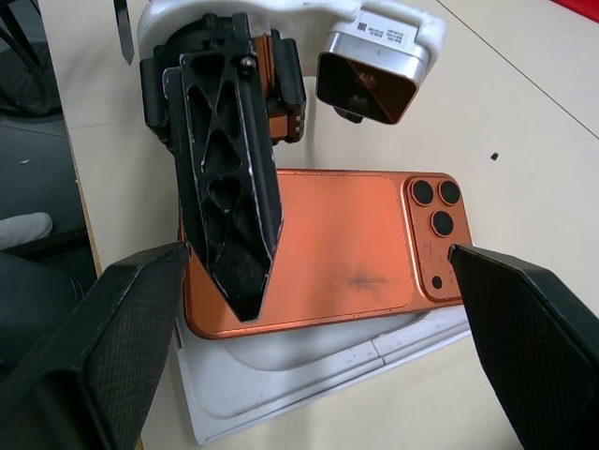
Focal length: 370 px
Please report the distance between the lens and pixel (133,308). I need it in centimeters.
Pixel (133,308) is at a depth of 6.6 cm.

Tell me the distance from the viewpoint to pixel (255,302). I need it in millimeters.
Pixel (255,302) appears at a camera distance of 105 mm.

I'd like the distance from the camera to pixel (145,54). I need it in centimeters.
The estimated depth of pixel (145,54) from the camera is 14.0 cm.

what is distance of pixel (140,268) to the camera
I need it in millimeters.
From where the picture was taken, pixel (140,268) is about 70 mm away.

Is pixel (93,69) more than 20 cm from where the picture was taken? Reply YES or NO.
YES

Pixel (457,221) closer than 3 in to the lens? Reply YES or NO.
NO

